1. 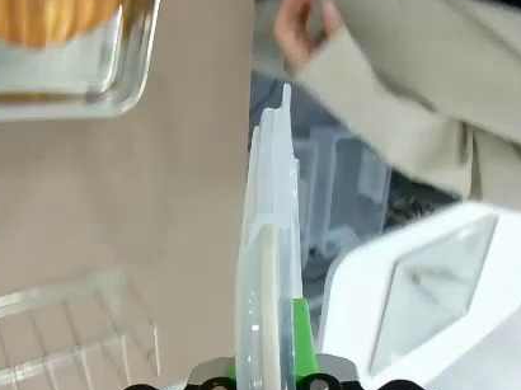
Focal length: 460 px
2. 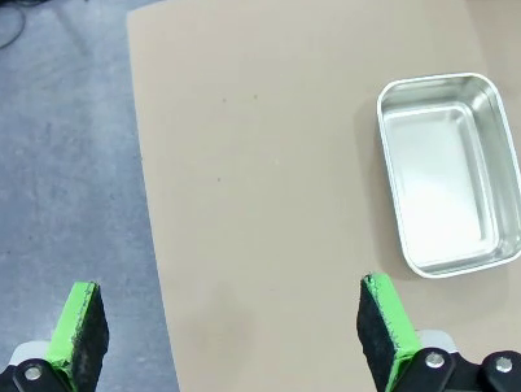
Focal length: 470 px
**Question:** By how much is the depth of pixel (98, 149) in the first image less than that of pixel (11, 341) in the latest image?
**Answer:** 89.6 cm

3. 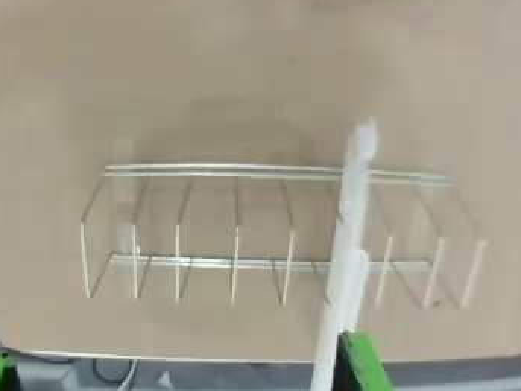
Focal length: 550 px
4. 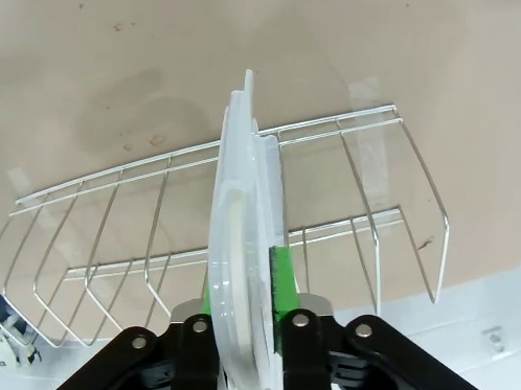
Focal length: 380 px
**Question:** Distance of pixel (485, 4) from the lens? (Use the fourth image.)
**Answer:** 17.2 cm

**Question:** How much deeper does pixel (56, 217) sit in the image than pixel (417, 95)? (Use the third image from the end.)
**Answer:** 90.6 cm

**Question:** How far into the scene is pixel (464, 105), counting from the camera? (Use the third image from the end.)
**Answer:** 46.1 cm

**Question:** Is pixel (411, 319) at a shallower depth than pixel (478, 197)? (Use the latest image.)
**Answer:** no

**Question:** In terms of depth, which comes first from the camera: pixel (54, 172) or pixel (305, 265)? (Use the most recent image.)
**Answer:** pixel (54, 172)

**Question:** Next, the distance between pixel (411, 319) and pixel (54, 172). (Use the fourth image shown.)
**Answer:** 144.9 cm

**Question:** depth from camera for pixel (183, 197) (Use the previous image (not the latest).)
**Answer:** 47.2 cm

